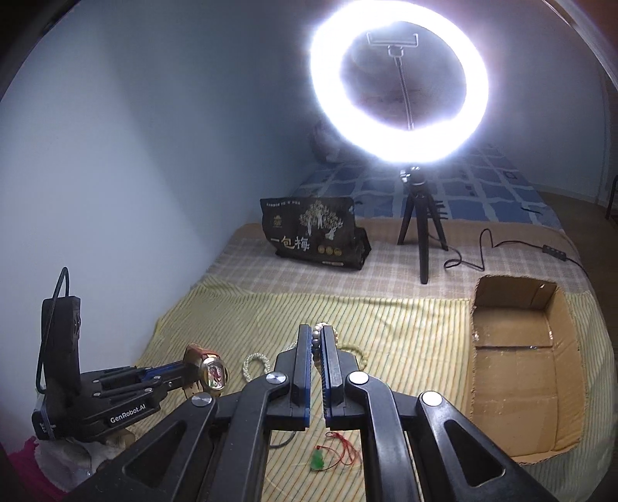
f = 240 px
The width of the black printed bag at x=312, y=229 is 13.7 centimetres.
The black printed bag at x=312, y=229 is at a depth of 48.3 centimetres.
